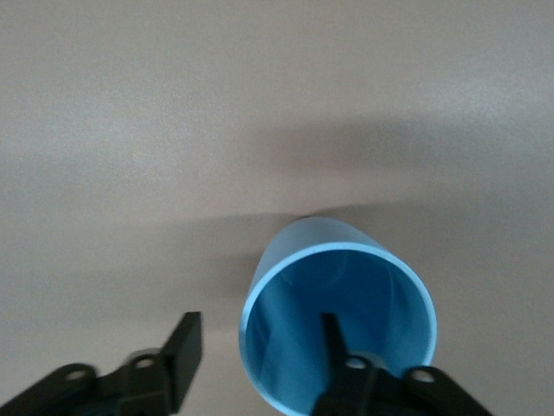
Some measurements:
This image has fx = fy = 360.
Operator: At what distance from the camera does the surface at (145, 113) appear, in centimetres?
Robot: Estimated at 21.9cm.
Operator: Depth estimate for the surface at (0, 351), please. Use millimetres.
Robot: About 246mm.
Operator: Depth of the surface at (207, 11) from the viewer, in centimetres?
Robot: It's roughly 20.9cm from the lens.
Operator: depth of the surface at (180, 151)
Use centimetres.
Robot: It's about 22.3cm away.
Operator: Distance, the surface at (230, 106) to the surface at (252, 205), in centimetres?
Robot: About 6.2cm.
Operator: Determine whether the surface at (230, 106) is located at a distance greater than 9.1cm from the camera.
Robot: Yep
